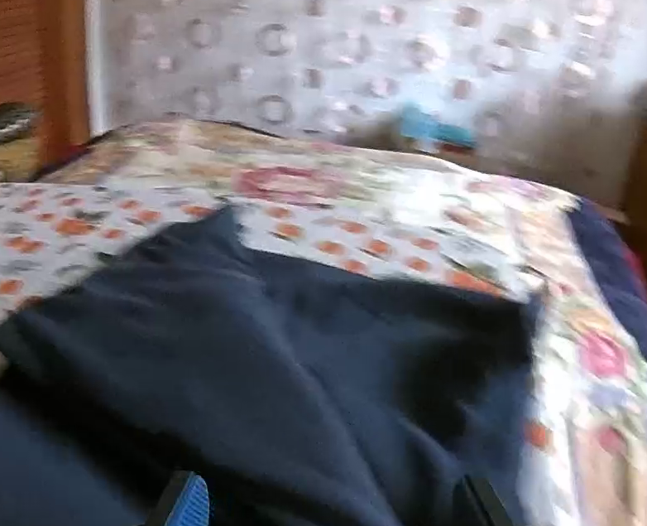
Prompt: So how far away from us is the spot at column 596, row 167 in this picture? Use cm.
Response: ~203 cm.

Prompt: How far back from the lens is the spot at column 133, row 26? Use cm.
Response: ~205 cm.

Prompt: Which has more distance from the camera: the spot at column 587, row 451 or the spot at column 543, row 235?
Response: The spot at column 543, row 235.

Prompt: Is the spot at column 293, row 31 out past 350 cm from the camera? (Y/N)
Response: N.

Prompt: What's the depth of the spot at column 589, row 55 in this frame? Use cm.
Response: ~182 cm.

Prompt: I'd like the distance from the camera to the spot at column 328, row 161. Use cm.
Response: ~160 cm.

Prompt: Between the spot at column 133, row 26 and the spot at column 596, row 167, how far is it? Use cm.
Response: ~208 cm.

